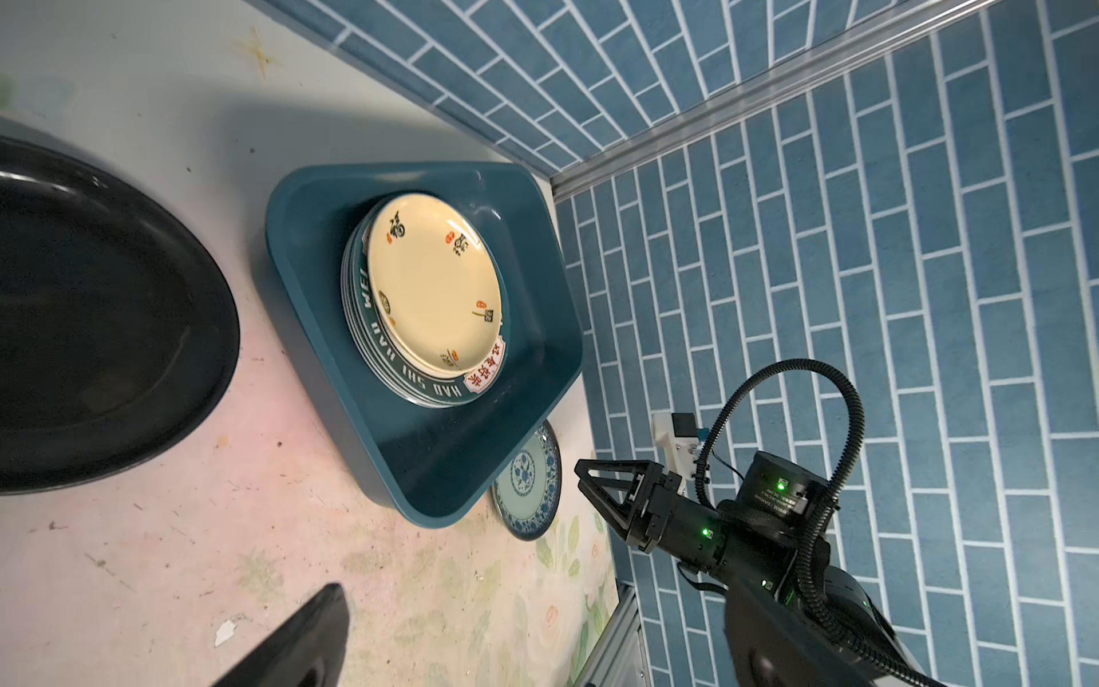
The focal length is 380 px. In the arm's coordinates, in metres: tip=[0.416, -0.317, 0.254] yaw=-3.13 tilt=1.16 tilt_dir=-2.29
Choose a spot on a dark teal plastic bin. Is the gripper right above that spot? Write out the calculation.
Dark teal plastic bin: at (425, 459)
Spot straight below the gripper: (177, 545)
Error right in the picture ≈ 0.169 m
Error up in the picture ≈ 0.054 m
Picture right, in the arm's axes = (cos(yaw), sin(yaw)) = (cos(-3.13), sin(-3.13)) = (-1.000, -0.012)
Picture up, in the arm's axes = (-sin(yaw), cos(yaw)) = (0.012, -1.000)
Move = error right · picture right + error up · picture up = 0.169 · (-1.000, -0.012) + 0.054 · (0.012, -1.000) = (-0.168, -0.056) m
Target = tip + move = (0.416, -0.317) + (-0.168, -0.056) = (0.248, -0.373) m
Length of the move = √((-0.168)² + (-0.056)²) = 0.177 m
Lined up (within 0.02 m)? 0.177 ≥ 0.02, so no
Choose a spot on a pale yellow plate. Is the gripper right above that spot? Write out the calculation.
Pale yellow plate: at (429, 263)
Spot straight below the gripper: (177, 545)
Error right in the picture ≈ 0.128 m
Error up in the picture ≈ 0.217 m
Picture right, in the arm's axes = (cos(yaw), sin(yaw)) = (cos(-3.13), sin(-3.13)) = (-1.000, -0.012)
Picture up, in the arm's axes = (-sin(yaw), cos(yaw)) = (0.012, -1.000)
Move = error right · picture right + error up · picture up = 0.128 · (-1.000, -0.012) + 0.217 · (0.012, -1.000) = (-0.125, -0.219) m
Target = tip + move = (0.416, -0.317) + (-0.125, -0.219) = (0.291, -0.536) m
Length of the move = √((-0.125)² + (-0.219)²) = 0.252 m
Lined up (within 0.02 m)? 0.252 ≥ 0.02, so no
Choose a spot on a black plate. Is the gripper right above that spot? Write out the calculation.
Black plate: at (120, 327)
Spot straight below the gripper: (177, 545)
Error right in the picture ≈ -0.046 m
Error up in the picture ≈ 0.105 m
Picture right, in the arm's axes = (cos(yaw), sin(yaw)) = (cos(-3.13), sin(-3.13)) = (-1.000, -0.012)
Picture up, in the arm's axes = (-sin(yaw), cos(yaw)) = (0.012, -1.000)
Move = error right · picture right + error up · picture up = -0.046 · (-1.000, -0.012) + 0.105 · (0.012, -1.000) = (0.047, -0.104) m
Target = tip + move = (0.416, -0.317) + (0.047, -0.104) = (0.463, -0.421) m
Length of the move = √(0.047² + (-0.104)²) = 0.114 m
Lined up (within 0.02 m)? 0.114 ≥ 0.02, so no
